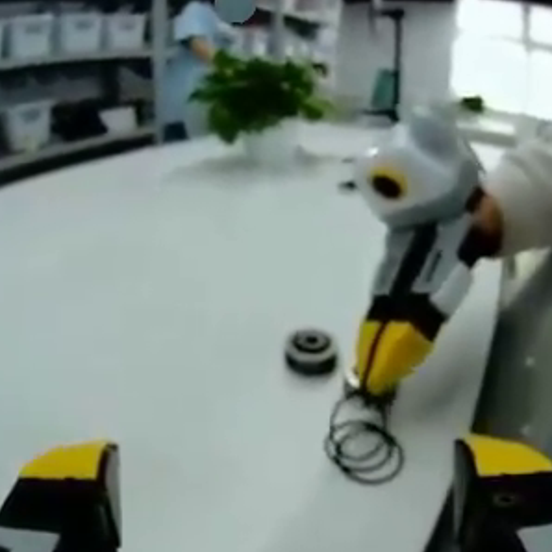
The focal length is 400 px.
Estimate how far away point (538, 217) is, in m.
0.27
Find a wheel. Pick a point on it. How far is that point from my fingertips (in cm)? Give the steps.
Where the fingertips would meet: at (291, 446), depth ≈ 11.6 cm
Wheel: at (310, 349), depth ≈ 29.9 cm
Ahead = object depth − fingertip depth = 29.9 − 11.6 = 18.3 cm
Right of the fingertips ≈ 2.0 cm
Down from the fingertips ≈ 0.9 cm
Straight-line distance = √(ahead² + right² + down²) = √(18.3² + 2.0² + 0.9²) = 18.4 cm
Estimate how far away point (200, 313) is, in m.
0.38
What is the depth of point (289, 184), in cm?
83.0
